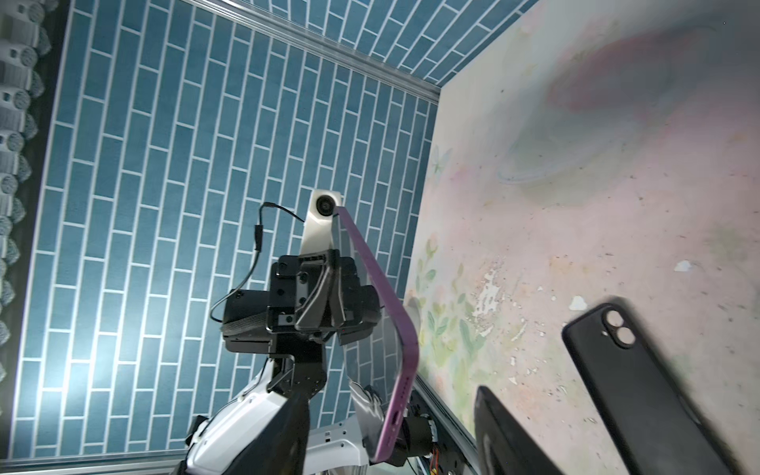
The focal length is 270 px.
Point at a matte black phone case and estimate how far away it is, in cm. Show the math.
Pixel: (663, 441)
Edge pixels: (606, 427), (674, 382)
Size in the image = sqrt((674 - 606)**2 + (427 - 382)**2) = 82 px
Actual size ~ 7.7 cm
Distance from the camera = focal length * actual size / size in the image = 270 * 7.7 / 82 = 25.4 cm
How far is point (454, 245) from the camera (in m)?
0.58
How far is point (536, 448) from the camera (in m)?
0.07
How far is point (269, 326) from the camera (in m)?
0.23
